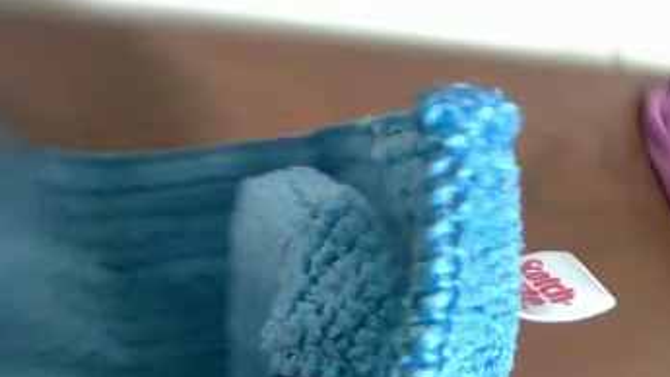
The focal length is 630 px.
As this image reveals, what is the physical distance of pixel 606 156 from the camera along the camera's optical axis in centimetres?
50.9

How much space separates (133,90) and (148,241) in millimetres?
66

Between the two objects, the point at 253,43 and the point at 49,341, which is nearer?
the point at 49,341

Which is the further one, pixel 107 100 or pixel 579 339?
pixel 579 339

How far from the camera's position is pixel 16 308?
0.694ft

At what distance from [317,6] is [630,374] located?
0.317 m

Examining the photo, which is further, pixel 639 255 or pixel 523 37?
pixel 523 37

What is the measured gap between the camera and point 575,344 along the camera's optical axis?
385 millimetres

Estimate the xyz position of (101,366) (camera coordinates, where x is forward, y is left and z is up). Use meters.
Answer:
(0.218, 0.077, -0.059)

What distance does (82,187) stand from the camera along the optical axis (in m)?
0.239

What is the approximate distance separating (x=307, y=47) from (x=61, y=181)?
0.498ft

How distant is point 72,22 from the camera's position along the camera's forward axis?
265 millimetres

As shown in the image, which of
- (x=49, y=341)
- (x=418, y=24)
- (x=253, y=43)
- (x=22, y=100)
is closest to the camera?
(x=49, y=341)

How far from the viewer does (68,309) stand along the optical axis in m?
0.220

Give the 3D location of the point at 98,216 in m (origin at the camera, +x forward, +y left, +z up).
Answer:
(0.239, 0.085, -0.010)

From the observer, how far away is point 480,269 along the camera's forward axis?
0.073 metres

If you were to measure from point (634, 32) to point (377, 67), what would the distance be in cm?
35.0

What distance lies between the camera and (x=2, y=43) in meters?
0.244

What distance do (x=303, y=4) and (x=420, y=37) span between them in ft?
0.310

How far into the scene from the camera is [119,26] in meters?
0.276

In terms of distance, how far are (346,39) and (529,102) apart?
0.170 m

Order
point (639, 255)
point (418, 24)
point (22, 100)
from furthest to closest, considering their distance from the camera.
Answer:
point (639, 255) > point (418, 24) > point (22, 100)

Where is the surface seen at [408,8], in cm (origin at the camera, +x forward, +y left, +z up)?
(41.3, -4.9, 11.7)
